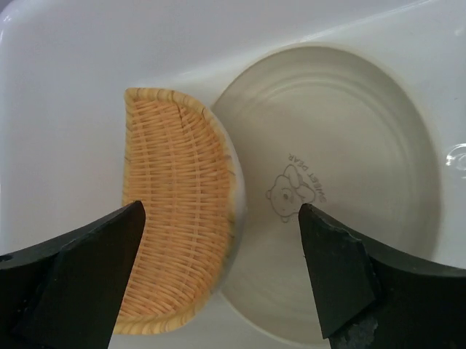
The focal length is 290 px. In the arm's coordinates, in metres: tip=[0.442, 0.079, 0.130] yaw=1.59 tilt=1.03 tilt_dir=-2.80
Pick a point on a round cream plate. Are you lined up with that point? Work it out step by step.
Round cream plate: at (349, 167)
Where the gripper would land if lowered vertically: (280, 205)
Gap right in the picture ≈ 0.054 m
Gap up in the picture ≈ 0.030 m
Picture right, in the arm's axes = (cos(yaw), sin(yaw)) = (cos(1.59), sin(1.59)) = (-0.019, 1.000)
Picture up, in the arm's axes = (-sin(yaw), cos(yaw)) = (-1.000, -0.019)
Move = gap right × picture right + gap up × picture up = 0.054 × (-0.019, 1.000) + 0.030 × (-1.000, -0.019) = (-0.031, 0.053) m
Target = tip + move = (0.442, 0.079) + (-0.031, 0.053) = (0.411, 0.132) m
Distance to move = √((-0.031)² + 0.053²) = 0.061 m
Lined up (within 0.02 m)? 0.061 ≥ 0.02, so no
